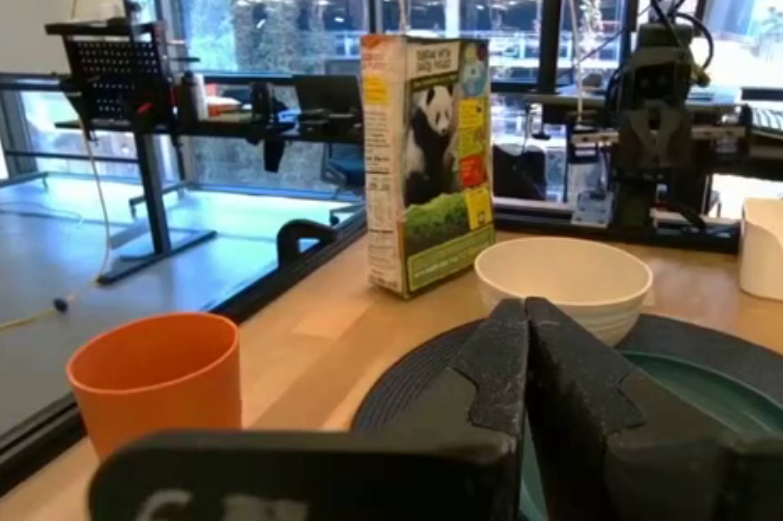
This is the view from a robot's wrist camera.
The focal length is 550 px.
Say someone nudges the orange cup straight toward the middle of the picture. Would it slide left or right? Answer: right
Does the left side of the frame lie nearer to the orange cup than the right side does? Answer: yes
